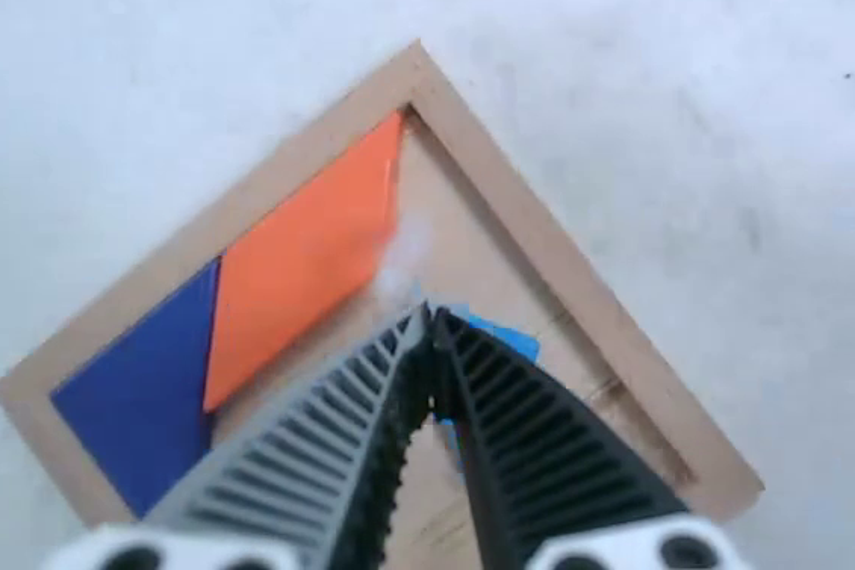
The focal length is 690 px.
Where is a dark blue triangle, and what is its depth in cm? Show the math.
Position in the image: (135, 398)
Edges: (129, 329), (211, 428)
Span in the image = √((211 - 129)² + (428 - 329)²) = 129 px
Actual span ≈ 2.7 cm
Depth = focal length × actual span / span in the image = 690 × 2.7 / 129 = 14.4 cm
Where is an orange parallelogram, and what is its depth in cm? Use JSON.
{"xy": [306, 254], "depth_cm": 14.4}
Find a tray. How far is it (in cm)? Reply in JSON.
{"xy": [212, 242], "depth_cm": 14.6}
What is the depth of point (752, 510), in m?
0.146
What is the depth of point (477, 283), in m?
0.147
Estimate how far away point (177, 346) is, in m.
0.143
